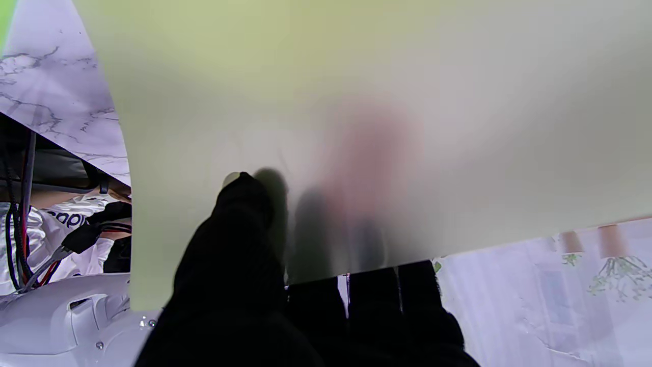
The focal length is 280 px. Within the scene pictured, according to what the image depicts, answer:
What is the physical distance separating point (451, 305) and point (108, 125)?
78.2cm

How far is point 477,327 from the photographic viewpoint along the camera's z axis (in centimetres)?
64.3

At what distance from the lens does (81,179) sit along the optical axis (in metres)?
0.925

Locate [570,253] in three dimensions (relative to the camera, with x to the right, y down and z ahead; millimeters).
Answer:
(439, 101, 481)

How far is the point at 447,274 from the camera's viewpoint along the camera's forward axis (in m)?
0.701

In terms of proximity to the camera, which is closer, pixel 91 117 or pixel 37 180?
pixel 91 117

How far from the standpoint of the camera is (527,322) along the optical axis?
541 mm

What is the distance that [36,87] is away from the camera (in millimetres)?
270

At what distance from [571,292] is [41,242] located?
1450 mm

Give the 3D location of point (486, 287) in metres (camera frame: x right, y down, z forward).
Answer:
(0.371, 0.206, 0.619)

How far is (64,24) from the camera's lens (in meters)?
0.211

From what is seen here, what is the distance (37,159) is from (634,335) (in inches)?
57.03

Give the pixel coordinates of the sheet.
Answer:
[357, 102]

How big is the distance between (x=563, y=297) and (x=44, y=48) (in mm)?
772

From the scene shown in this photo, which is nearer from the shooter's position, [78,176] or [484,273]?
[484,273]

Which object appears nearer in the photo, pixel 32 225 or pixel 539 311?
pixel 539 311

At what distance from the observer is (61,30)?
0.215 meters

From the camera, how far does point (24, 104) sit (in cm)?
29.0
